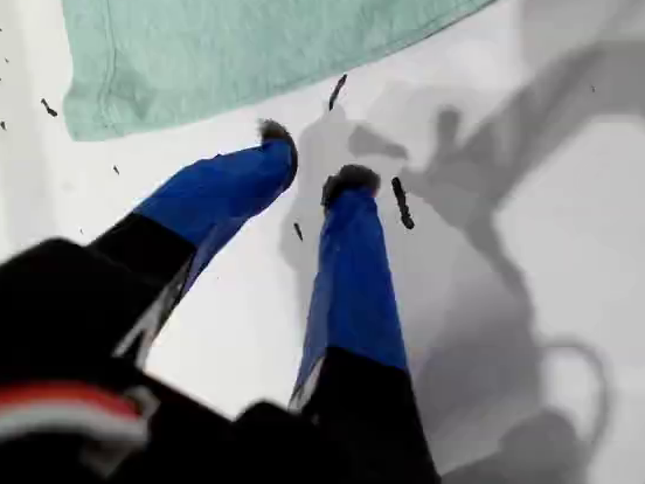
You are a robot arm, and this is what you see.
> Depth reading at the point at [234, 63]? Reply in plain English.
Close to 202 mm.
> Depth reading at the point at [421, 378]? Reply in plain English.
Close to 197 mm.
> Depth reading at the point at [231, 13]? Reply in plain English.
Close to 196 mm.
